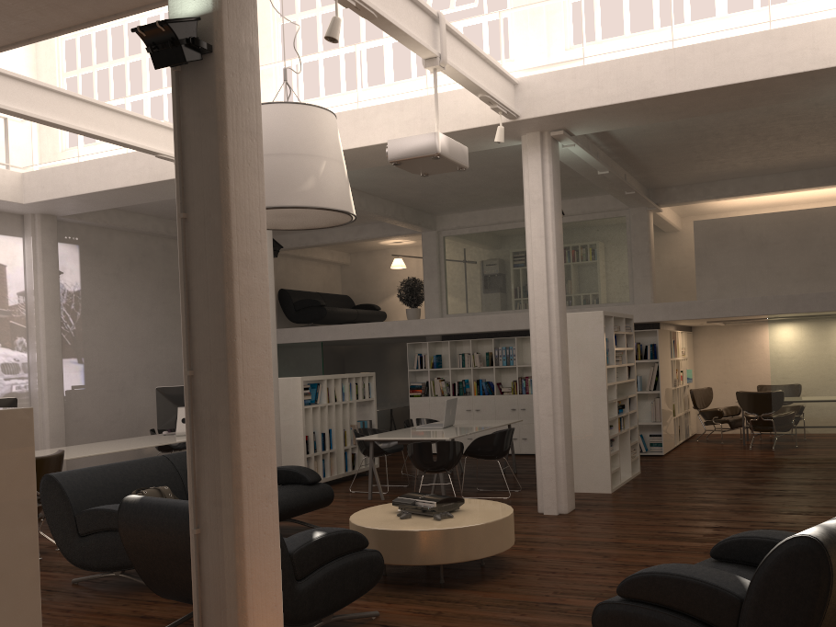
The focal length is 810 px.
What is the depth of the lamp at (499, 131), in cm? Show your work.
Edges: (500, 114), (500, 143)
True size ≈ 34.5 cm
Size in pixels = 143 - 114 = 29 px
Depth = focal length × true size / size in pixels = 810 × 34.5 / 29 = 963.6 cm
